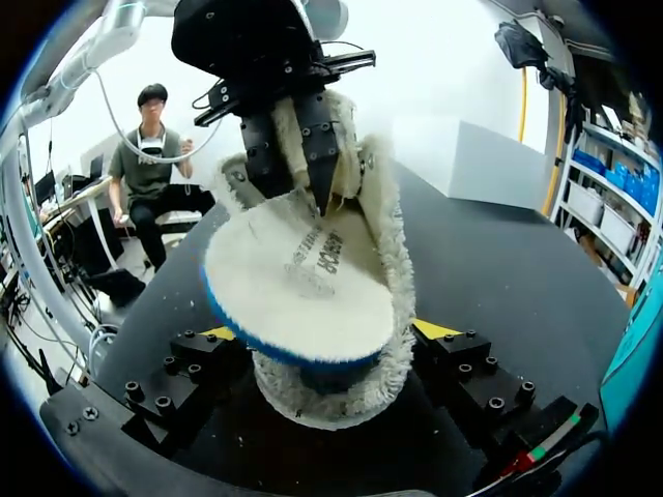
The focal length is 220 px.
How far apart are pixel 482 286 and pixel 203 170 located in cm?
173.1

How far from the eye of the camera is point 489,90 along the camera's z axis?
1.066 m

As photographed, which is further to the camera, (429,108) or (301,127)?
(429,108)

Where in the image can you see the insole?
(301, 281)

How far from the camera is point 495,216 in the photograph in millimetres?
290

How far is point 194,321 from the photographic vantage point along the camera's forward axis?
4.72 inches

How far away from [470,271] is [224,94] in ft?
0.811

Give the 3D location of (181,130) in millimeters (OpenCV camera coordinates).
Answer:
(-1095, -831, 1146)

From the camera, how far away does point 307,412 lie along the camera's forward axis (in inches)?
2.56

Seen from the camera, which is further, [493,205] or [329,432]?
[493,205]

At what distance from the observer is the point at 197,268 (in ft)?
0.548

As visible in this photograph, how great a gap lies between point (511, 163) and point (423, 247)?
32.4cm

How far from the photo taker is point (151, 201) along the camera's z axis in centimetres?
87.5

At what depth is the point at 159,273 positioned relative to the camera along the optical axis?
0.515 feet

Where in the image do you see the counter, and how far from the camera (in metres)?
[497,269], 0.175 metres

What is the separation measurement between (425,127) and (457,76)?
1.382 meters

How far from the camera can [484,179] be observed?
325 millimetres

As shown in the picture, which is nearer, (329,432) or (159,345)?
(329,432)

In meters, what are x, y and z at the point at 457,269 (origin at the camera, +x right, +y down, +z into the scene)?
(0.114, 0.022, 0.177)
